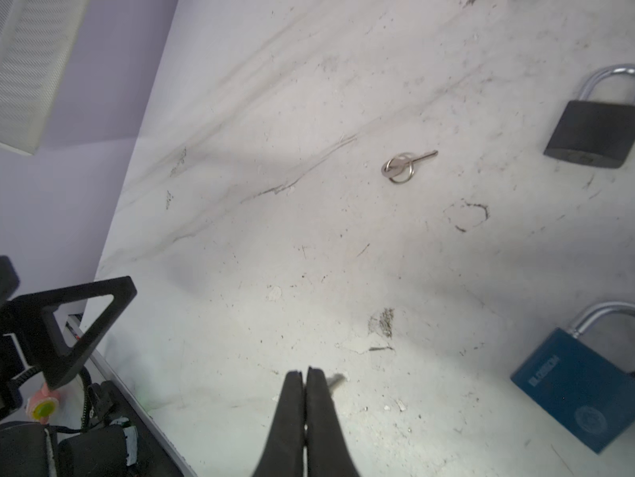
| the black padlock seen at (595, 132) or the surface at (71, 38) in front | black padlock seen at (595, 132) |
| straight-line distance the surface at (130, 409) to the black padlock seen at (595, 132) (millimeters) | 473 |
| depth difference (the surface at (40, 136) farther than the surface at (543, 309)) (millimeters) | 168 |
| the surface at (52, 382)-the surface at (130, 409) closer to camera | surface at (52, 382) |
